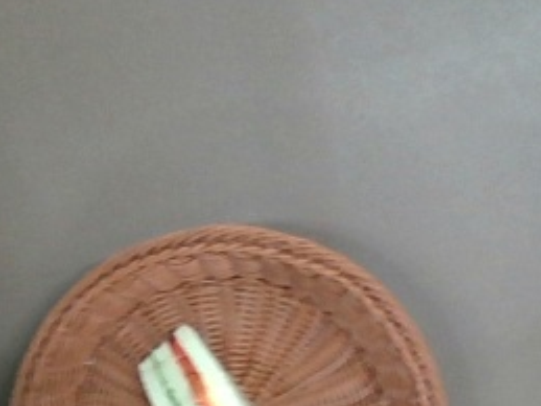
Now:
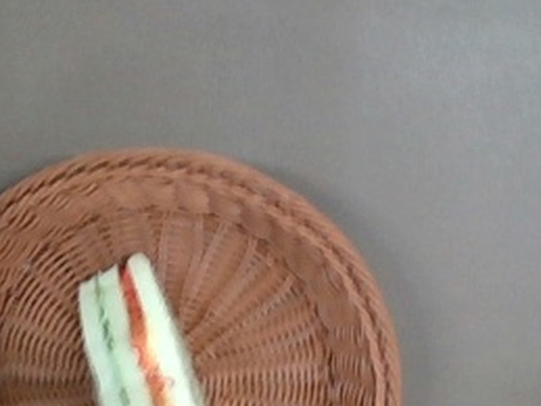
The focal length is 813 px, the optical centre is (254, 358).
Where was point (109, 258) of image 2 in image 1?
[158, 336]
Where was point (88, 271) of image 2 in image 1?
[143, 351]
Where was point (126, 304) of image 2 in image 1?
[182, 370]
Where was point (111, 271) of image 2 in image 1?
[163, 345]
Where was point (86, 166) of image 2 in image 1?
[120, 262]
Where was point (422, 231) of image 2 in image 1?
[422, 241]
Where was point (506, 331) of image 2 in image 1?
[522, 309]
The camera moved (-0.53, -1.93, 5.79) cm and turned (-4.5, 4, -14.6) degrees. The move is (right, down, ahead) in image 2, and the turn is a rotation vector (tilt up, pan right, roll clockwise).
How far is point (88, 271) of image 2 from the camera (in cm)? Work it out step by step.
In image 1: (143, 351)
Lens distortion: small
With the camera's turn undone = (143, 351) rotated by (4.5, -4, 14.6) degrees = (98, 252)
Disparity in y = 252 - 271 = -19 px
Pixels from centre = 252 - 358 = -106 px
Depth = (focal length × move down - pixels from centre × move ahead) / disparity = (813 × (-1.93) - (-106) × 5.79) / (-19) = (-1569.09 - (-613.74)) / (-19) = -955.35 / (-19) = 50.3 cm
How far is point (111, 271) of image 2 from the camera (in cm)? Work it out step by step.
In image 1: (163, 345)
Lens distortion: small
With the camera's turn undone = (163, 345) rotated by (4.5, -4, 14.6) degrees = (119, 251)
Disparity in y = 251 - 271 = -20 px
Pixels from centre = 251 - 358 = -107 px
Depth = (focal length × move down - pixels from centre × move ahead) / disparity = (813 × (-1.93) - (-107) × 5.79) / (-20) = (-1569.09 - (-619.53)) / (-20) = -949.56 / (-20) = 47.5 cm
